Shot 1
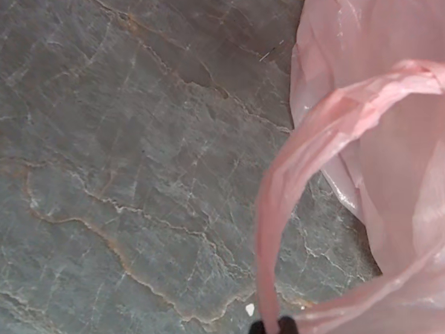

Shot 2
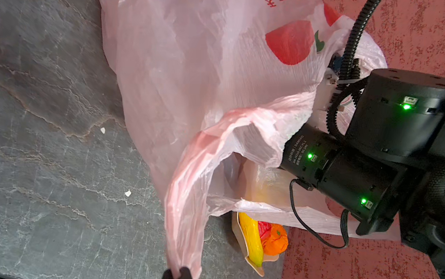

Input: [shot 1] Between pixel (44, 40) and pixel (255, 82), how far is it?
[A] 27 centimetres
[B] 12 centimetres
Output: [B] 12 centimetres
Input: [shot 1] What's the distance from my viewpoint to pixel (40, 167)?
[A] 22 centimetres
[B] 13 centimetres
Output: [A] 22 centimetres
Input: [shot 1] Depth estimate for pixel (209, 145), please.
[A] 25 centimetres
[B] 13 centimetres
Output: [A] 25 centimetres
